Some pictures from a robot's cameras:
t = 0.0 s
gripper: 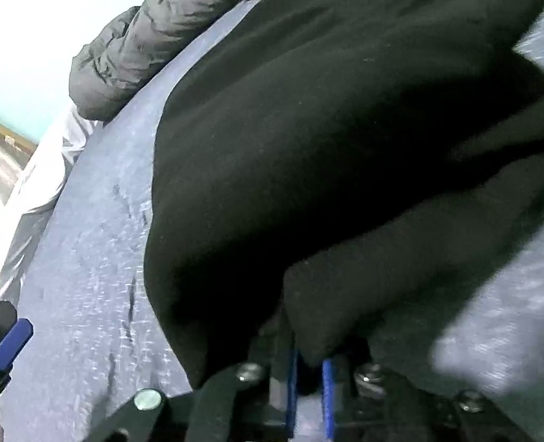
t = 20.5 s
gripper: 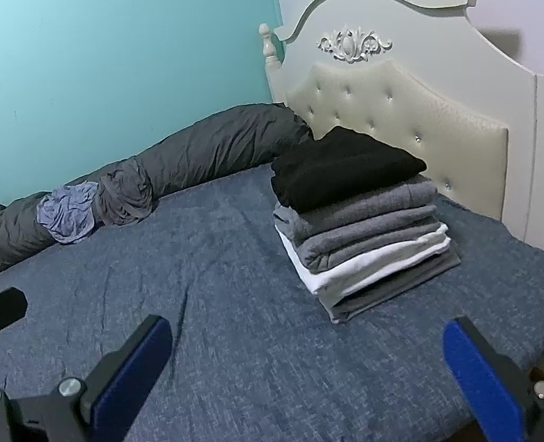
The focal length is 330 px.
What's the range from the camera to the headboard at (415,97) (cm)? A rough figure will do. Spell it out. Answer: sixty-seven centimetres
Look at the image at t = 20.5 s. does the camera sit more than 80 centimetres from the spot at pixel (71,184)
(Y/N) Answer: Y
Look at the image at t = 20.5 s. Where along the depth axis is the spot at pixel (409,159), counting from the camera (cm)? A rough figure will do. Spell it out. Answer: forty-six centimetres
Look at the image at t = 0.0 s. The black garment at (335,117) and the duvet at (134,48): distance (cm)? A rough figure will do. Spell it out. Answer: eighty-seven centimetres
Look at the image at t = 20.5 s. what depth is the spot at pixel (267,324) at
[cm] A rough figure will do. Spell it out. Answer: fifty-five centimetres
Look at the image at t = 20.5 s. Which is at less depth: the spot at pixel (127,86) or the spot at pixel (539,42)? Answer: the spot at pixel (539,42)
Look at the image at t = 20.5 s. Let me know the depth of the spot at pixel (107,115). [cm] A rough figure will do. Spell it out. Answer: one hundred thirty-four centimetres
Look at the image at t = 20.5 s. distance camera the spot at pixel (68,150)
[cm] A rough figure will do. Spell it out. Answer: one hundred thirty-two centimetres
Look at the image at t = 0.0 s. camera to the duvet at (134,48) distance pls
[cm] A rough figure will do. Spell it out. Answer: seventy-three centimetres
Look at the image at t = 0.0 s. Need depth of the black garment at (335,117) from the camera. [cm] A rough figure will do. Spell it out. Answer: nine centimetres
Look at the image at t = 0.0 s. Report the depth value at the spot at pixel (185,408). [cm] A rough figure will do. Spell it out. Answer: seven centimetres
